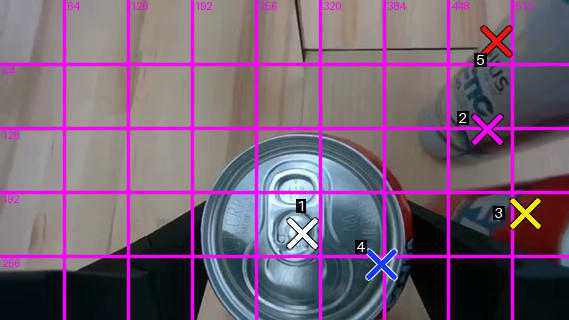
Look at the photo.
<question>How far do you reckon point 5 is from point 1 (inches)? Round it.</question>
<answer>4</answer>
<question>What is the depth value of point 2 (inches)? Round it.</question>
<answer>5</answer>
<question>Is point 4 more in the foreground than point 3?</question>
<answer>yep</answer>
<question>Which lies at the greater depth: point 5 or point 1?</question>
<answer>point 5</answer>
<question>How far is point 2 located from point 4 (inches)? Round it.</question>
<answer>4</answer>
